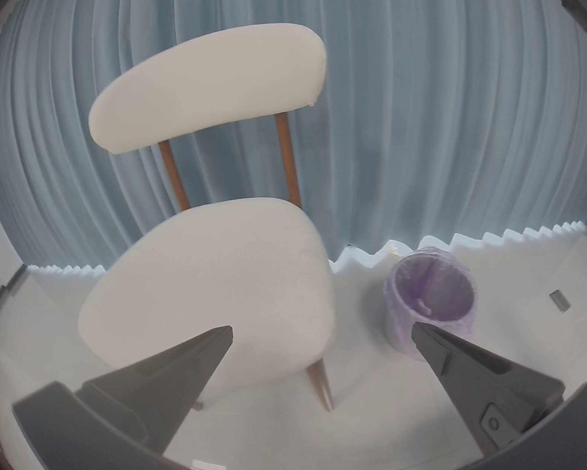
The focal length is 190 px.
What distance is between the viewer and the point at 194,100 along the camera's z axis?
32.5cm

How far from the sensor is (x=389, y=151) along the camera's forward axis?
56.2 cm

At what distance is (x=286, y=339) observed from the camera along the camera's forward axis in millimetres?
176

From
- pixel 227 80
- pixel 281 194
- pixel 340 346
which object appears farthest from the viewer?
pixel 281 194

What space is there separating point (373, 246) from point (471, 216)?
0.545 m

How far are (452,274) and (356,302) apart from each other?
34.9 centimetres

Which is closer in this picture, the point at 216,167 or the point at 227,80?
the point at 227,80

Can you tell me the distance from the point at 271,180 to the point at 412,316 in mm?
576

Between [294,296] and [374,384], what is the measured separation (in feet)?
1.526

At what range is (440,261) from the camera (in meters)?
0.446

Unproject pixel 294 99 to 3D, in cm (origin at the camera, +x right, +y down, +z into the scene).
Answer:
(-0.4, -23.8, 29.9)

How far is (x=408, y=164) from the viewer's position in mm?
622

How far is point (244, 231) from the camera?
0.325 meters

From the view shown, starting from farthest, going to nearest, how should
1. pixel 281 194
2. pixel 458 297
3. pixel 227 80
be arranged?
pixel 281 194 → pixel 458 297 → pixel 227 80

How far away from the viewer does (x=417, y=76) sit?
42.5cm

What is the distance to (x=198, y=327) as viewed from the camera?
19.7 centimetres

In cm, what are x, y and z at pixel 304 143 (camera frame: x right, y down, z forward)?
(3.3, -30.9, 61.4)

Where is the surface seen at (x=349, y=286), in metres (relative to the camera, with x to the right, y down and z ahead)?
(0.218, 0.204, 0.729)

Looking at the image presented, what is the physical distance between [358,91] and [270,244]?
0.549 meters

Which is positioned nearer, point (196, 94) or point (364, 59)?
point (196, 94)

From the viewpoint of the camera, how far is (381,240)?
0.765 meters

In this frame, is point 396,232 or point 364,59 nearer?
point 364,59
